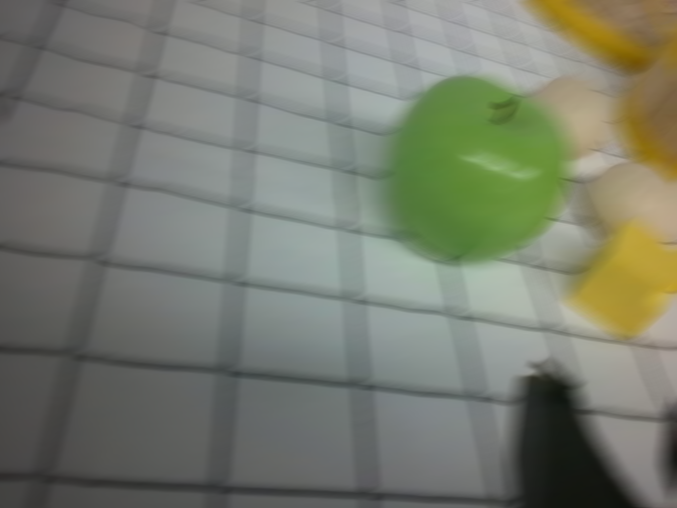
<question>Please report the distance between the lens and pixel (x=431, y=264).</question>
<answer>10.9 inches.</answer>
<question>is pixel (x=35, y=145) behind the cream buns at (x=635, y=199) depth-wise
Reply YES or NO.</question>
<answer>NO.</answer>
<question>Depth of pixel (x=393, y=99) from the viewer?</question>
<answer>14.1 inches.</answer>
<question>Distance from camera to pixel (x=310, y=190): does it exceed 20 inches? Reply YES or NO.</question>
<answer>NO.</answer>
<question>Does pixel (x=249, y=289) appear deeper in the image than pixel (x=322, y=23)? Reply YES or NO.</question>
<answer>NO.</answer>
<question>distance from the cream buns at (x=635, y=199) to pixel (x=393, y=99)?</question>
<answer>5.5 inches.</answer>
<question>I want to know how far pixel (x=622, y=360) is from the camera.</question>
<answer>10.8 inches.</answer>
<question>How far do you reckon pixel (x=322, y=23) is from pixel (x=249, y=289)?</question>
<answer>8.6 inches.</answer>
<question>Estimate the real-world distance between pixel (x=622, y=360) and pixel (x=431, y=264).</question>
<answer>3.7 inches.</answer>
